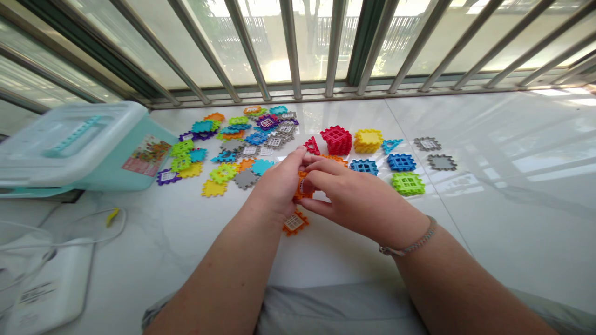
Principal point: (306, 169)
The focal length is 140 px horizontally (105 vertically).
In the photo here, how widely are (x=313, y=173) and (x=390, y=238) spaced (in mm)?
120

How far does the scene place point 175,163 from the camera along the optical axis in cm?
35.1

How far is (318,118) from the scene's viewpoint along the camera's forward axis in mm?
7674

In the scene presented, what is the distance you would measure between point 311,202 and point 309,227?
105 mm

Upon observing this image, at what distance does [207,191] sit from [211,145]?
6.77 inches

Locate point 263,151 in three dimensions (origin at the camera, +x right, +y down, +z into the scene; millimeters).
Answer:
(-110, -62, 366)

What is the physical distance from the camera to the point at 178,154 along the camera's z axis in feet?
1.185

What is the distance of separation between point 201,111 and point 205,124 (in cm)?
14.1

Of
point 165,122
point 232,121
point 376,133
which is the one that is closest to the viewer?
point 376,133

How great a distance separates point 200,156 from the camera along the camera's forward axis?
0.353m

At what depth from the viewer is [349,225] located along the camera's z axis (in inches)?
6.39

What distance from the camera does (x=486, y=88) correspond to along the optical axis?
436 millimetres

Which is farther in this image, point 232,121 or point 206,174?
point 232,121

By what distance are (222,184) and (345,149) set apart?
0.966ft

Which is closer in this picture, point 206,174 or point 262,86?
point 206,174

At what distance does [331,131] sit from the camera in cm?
30.8

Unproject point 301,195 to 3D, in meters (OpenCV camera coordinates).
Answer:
(-0.009, 0.051, 0.213)

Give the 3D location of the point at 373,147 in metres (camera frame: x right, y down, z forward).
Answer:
(0.153, -0.070, 0.332)

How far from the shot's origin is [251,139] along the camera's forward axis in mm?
381

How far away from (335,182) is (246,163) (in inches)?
10.24

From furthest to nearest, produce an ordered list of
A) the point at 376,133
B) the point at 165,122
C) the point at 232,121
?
1. the point at 165,122
2. the point at 232,121
3. the point at 376,133

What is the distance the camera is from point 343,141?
0.299 metres

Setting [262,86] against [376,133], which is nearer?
[376,133]
